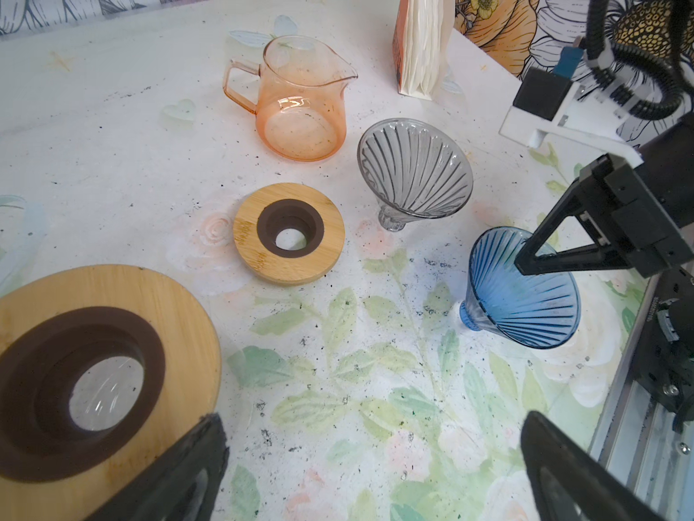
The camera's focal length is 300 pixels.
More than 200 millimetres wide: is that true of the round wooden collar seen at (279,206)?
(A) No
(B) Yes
A
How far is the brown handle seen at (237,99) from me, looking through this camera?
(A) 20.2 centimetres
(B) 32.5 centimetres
B
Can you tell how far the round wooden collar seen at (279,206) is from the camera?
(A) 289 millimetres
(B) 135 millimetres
A
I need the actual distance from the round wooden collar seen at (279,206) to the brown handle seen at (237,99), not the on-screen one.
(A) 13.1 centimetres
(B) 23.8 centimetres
A
